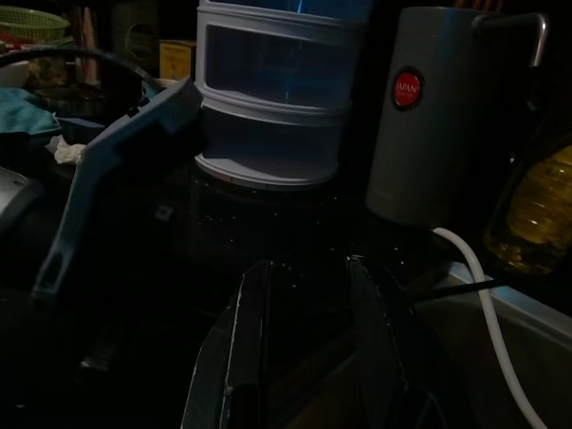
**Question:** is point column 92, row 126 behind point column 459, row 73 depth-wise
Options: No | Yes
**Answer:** Yes

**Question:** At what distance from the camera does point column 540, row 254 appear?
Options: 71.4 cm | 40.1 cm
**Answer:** 40.1 cm

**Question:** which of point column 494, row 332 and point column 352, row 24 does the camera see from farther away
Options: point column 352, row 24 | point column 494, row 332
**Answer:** point column 352, row 24

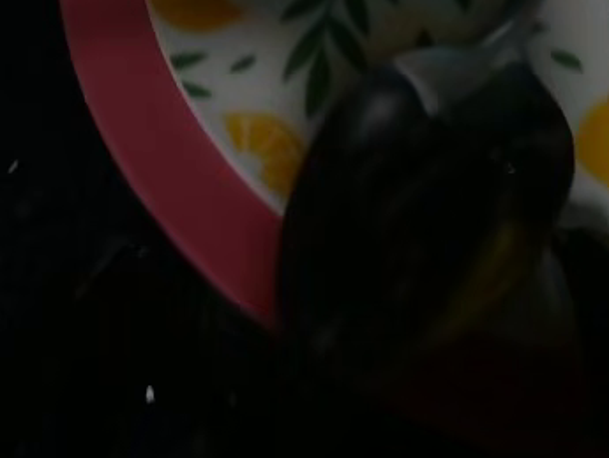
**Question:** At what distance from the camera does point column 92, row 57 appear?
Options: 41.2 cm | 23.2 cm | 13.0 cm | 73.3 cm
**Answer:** 13.0 cm

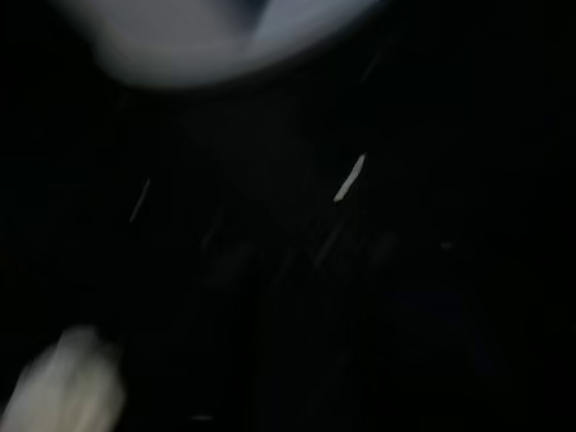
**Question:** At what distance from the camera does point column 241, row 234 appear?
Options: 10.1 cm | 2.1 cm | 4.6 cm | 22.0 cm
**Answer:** 22.0 cm

